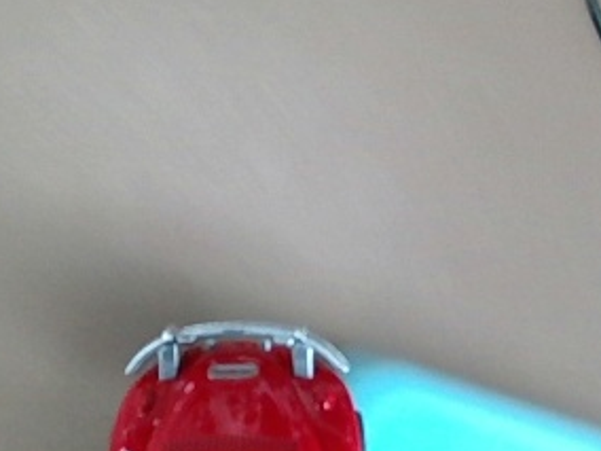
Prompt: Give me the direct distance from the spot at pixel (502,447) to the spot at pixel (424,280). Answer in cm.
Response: 7.3

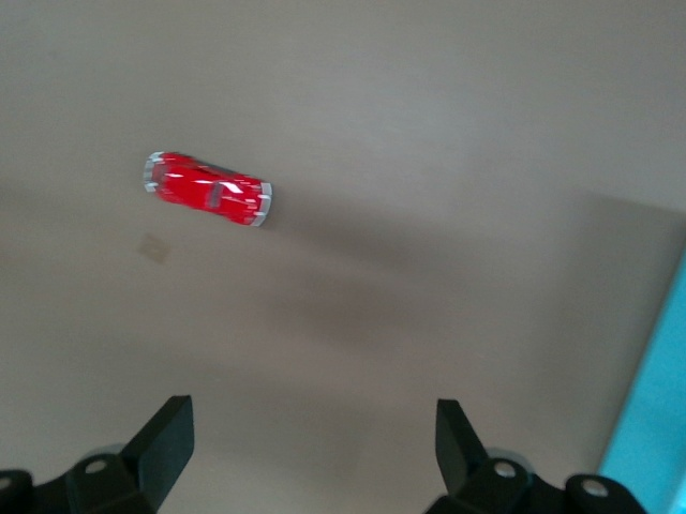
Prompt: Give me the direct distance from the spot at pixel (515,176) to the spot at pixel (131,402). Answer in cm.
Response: 46.7

